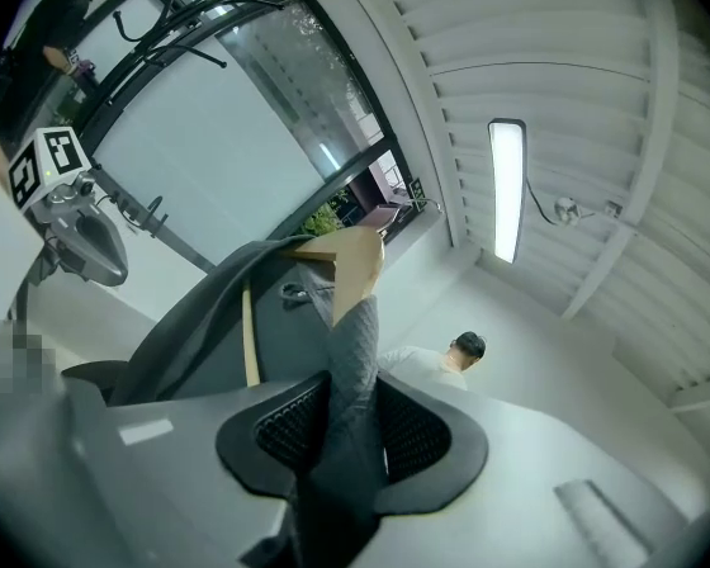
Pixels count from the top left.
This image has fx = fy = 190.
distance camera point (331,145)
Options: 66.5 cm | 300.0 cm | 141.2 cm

141.2 cm

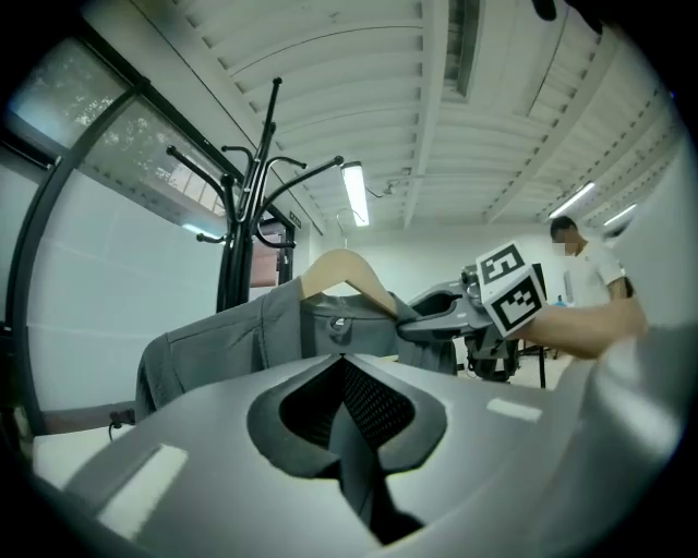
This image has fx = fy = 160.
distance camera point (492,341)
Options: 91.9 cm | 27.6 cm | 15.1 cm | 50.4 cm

15.1 cm

